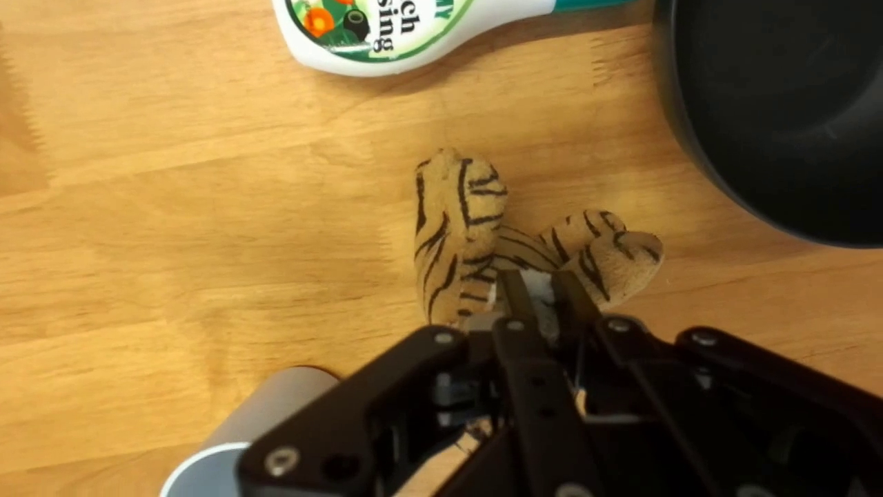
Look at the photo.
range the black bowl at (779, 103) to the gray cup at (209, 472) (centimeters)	31.4
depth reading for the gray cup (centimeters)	23.0
